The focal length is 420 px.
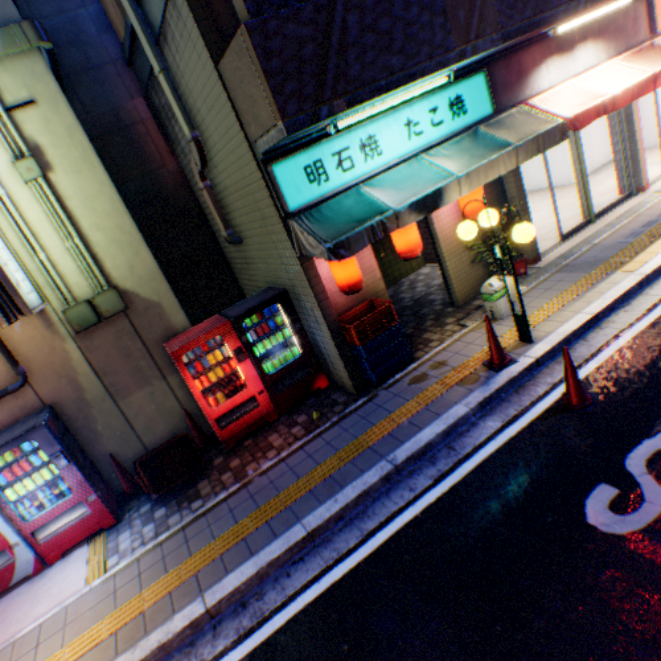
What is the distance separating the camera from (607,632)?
3.40 metres

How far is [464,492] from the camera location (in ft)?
16.6

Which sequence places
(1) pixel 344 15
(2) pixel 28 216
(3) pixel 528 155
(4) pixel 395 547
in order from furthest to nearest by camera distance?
(3) pixel 528 155 → (2) pixel 28 216 → (1) pixel 344 15 → (4) pixel 395 547

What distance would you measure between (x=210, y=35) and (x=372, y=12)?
2111mm

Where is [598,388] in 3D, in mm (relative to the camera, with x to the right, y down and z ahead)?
(3475, 756, 5813)

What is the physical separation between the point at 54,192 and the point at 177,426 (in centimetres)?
449

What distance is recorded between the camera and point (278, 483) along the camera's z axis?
6096mm

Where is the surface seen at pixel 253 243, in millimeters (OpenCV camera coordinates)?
(-1511, -1660, 8045)

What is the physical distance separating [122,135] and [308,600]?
30.7 feet

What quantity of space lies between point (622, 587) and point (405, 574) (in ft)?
6.00

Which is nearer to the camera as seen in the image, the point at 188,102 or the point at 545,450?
the point at 545,450

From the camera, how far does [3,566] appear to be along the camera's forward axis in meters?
5.96

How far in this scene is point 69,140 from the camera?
6.36m

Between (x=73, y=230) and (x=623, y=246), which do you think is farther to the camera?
(x=623, y=246)

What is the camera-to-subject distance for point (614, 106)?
8.23m

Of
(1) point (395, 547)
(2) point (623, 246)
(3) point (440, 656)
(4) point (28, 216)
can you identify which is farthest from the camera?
(2) point (623, 246)

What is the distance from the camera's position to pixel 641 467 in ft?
15.0

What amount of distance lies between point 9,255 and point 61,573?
4754 mm

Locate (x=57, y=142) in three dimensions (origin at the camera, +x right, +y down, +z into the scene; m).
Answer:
(-4.25, -2.92, 6.29)

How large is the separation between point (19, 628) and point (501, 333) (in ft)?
27.5

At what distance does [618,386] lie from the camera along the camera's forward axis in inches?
225

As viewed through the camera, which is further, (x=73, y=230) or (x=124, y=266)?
(x=124, y=266)

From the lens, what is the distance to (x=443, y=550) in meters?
4.48
